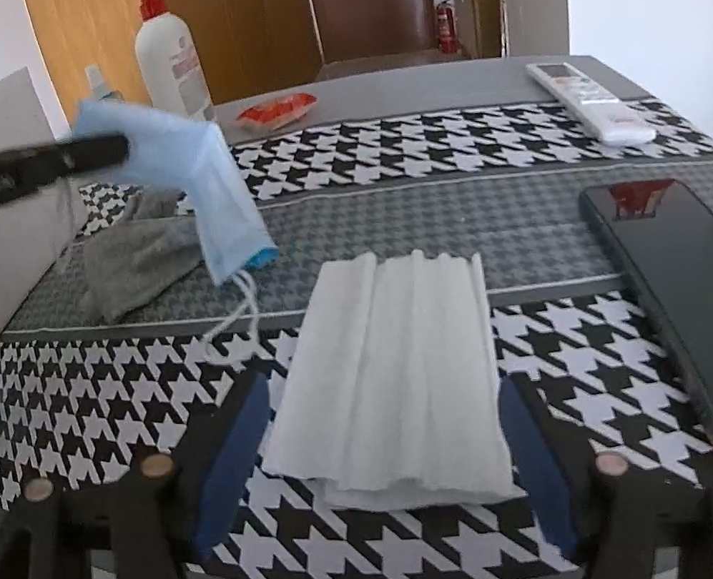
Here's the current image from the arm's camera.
Query: I'm trying to figure out if pixel (351, 571) or pixel (418, 4) is closer to the camera. Which?
Result: The closer one is pixel (351, 571).
Query: how far is pixel (424, 575) from pixel (418, 4) in real life
Result: My estimate is 3930 mm.
Query: Distance of pixel (592, 162) from the lens?
Result: Estimated at 260 mm.
Query: How far into the scene is pixel (257, 422), counting from the camera?
Result: Somewhere near 103 mm.
